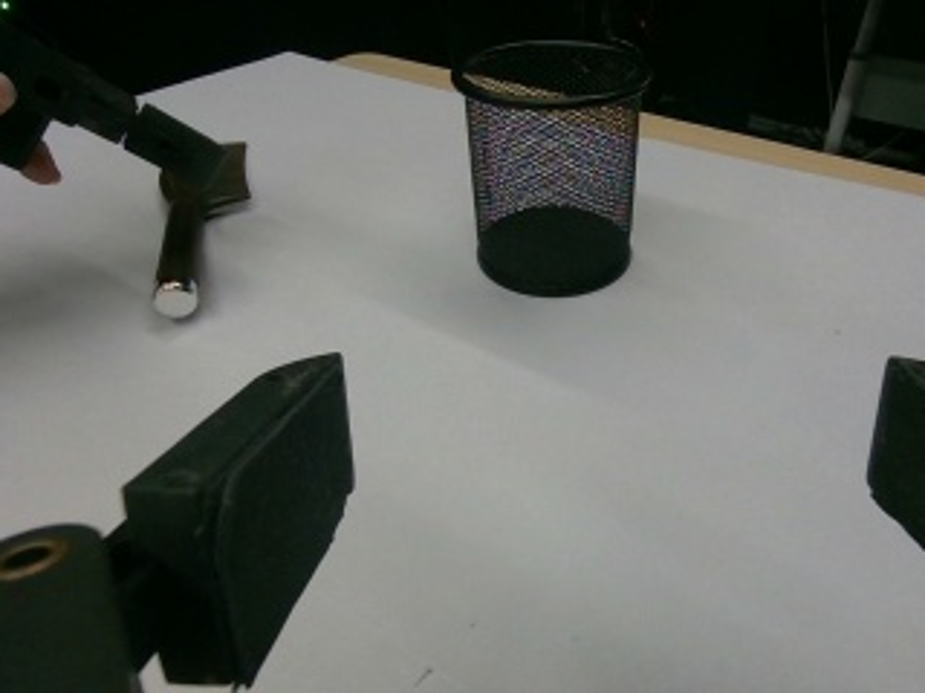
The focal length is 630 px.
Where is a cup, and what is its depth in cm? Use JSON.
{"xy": [579, 183], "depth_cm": 27.7}
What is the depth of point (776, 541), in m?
0.210
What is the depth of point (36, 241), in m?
0.353
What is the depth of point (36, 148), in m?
0.267
